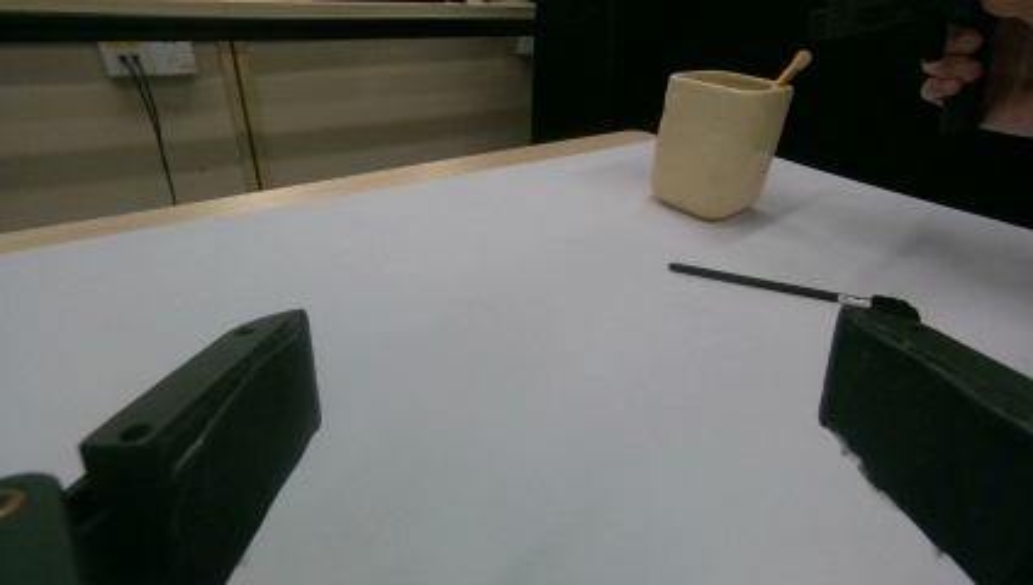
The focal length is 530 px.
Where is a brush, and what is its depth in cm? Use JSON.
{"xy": [780, 286], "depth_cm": 36.6}
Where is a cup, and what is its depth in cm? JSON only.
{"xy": [712, 147], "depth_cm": 43.0}
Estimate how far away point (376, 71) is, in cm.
153.2
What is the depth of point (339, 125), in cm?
154.2
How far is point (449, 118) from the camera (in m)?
1.749
